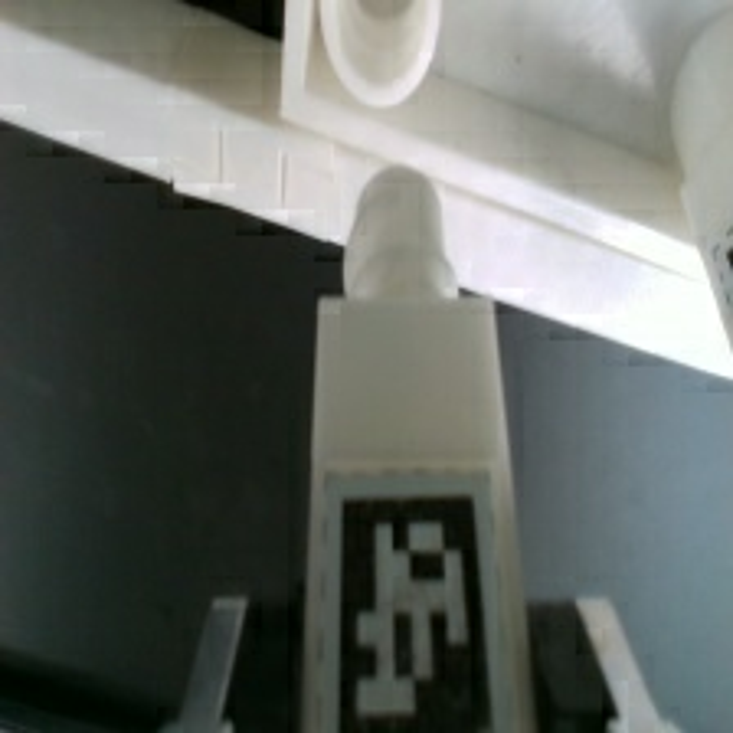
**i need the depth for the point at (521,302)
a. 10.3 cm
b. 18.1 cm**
b

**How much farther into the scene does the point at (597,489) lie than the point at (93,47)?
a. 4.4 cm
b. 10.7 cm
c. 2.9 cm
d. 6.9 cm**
b

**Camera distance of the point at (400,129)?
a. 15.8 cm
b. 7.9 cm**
a

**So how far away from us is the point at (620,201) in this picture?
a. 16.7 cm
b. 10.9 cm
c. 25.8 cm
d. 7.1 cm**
a

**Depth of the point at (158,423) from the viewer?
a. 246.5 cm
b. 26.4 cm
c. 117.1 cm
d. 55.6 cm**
b

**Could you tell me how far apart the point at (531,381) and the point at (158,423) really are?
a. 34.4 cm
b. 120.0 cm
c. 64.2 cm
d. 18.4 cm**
d

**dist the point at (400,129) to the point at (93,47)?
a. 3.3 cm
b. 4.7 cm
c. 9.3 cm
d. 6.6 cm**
c

